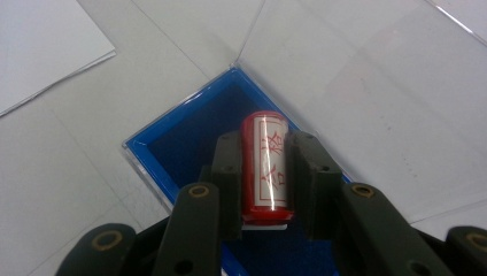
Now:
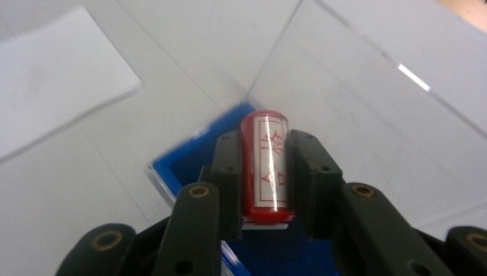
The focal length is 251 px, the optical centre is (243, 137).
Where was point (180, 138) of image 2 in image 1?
[162, 112]
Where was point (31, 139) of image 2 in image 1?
out of view
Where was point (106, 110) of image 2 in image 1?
[74, 83]
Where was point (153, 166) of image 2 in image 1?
[129, 145]
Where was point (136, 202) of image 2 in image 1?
[112, 187]
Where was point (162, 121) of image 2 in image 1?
[140, 93]
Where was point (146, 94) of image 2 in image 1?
[121, 62]
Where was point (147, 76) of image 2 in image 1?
[121, 41]
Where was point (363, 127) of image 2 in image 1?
[375, 93]
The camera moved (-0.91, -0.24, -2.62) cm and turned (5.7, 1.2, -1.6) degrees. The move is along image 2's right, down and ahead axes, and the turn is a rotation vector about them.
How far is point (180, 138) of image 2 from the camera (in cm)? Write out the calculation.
Same point in image 1: (162, 112)
Lens distortion: small
With the camera's turn undone = (162, 112) rotated by (-5.7, -1.2, 1.6) degrees = (157, 135)
Shift in x = 157 - 180 = -23 px
Pixels from centre = 157 - 243 = -86 px
Depth = (focal length * move right - pixels from centre * move ahead) / shift = (251 * (-0.91) - (-86) * (-2.62)) / (-23) = (-228.41 - 225.32) / (-23) = -453.73 / (-23) = 19.7 cm
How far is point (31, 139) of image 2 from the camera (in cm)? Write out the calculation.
Same point in image 1: out of view, so can't triangulate
Depth: about 17.5 cm
